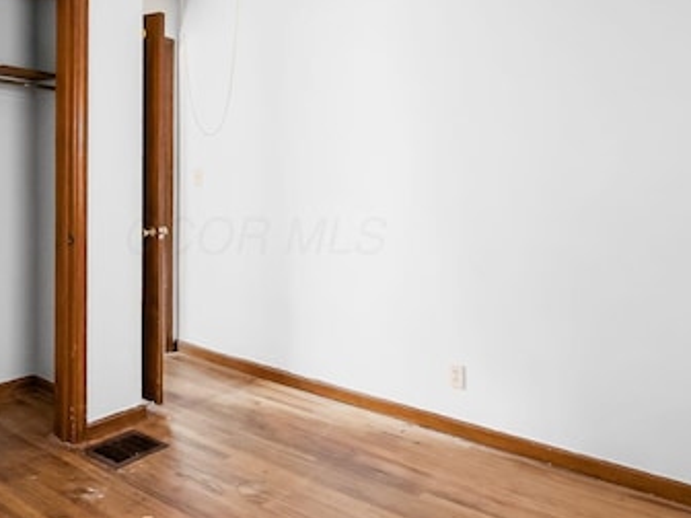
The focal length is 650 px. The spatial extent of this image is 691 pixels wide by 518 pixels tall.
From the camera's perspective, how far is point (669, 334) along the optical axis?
9.51 ft

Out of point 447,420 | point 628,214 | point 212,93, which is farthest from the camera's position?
point 212,93

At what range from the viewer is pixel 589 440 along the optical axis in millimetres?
3095

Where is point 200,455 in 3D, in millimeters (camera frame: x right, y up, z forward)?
(-686, -914, 2980)

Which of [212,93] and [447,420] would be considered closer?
[447,420]

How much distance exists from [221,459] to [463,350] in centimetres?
133

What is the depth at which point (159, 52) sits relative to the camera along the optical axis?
3317mm

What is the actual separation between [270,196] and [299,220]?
27 centimetres

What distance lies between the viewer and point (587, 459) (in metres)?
3.09

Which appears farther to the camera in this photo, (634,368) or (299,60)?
(299,60)

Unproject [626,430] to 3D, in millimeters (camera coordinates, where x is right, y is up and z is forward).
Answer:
(1179, -731, 3006)

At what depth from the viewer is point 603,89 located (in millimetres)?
2948

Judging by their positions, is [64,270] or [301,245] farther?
[301,245]

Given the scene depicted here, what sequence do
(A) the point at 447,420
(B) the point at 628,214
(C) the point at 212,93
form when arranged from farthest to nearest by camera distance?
1. (C) the point at 212,93
2. (A) the point at 447,420
3. (B) the point at 628,214

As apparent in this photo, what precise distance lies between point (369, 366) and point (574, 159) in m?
1.55

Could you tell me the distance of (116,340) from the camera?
3163 mm

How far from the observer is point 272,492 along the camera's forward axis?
270 centimetres

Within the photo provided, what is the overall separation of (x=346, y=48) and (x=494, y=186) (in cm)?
116

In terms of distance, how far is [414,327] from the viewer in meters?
3.56

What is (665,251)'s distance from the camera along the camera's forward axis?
9.46 ft

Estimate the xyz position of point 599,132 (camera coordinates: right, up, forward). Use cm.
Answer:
(108, 56, 298)

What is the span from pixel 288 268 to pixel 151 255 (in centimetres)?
91

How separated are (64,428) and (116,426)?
0.26m
